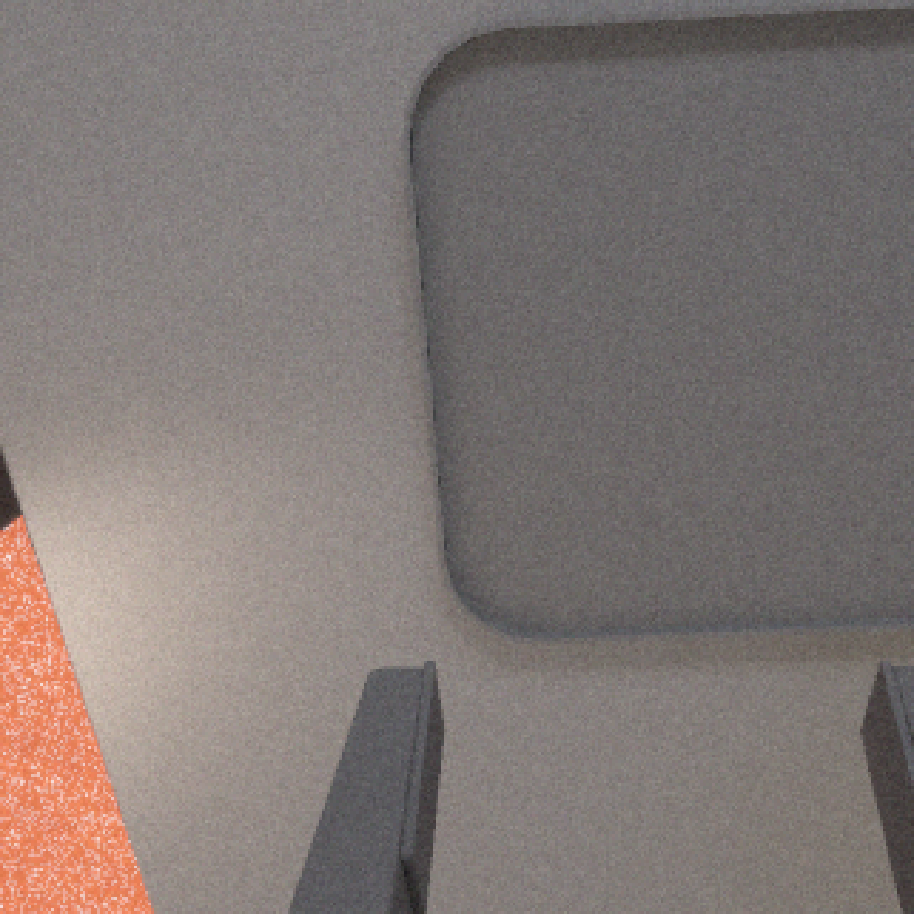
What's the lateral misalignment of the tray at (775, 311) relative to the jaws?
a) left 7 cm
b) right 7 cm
b
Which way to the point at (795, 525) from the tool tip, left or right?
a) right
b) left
a
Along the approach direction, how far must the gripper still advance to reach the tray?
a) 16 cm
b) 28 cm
b
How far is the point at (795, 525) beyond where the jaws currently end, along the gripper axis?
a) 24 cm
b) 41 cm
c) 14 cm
a
